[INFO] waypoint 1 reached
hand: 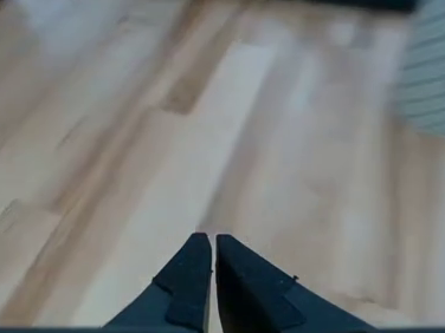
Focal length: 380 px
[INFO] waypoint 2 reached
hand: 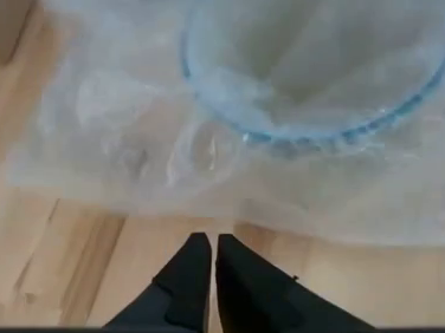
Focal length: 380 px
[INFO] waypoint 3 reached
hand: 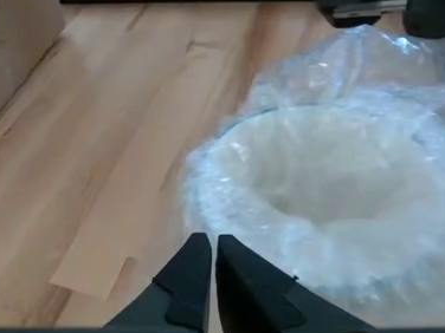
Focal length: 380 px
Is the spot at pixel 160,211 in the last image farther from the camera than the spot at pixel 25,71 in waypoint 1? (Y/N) N
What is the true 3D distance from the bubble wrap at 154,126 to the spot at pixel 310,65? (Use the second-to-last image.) 4.1in
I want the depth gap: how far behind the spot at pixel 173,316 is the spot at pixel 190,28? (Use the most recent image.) 14.9in
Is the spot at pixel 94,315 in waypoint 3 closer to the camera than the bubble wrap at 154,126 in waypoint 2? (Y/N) Y
